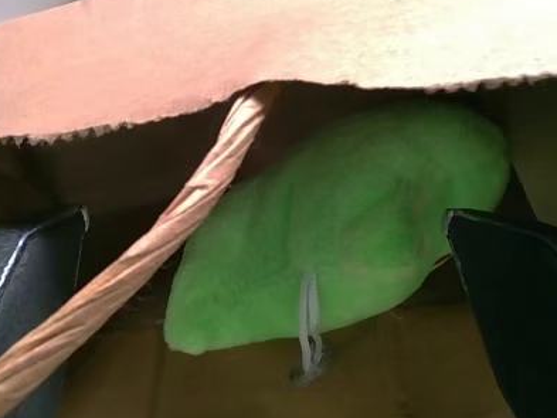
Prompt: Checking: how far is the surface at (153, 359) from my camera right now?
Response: Approximately 7 inches.

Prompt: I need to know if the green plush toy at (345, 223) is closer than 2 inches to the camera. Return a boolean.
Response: False

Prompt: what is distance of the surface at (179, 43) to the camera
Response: Approximately 4 inches.

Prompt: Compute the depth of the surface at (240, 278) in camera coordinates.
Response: Approximately 6 inches.

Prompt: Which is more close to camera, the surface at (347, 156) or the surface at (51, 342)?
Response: The surface at (51, 342).

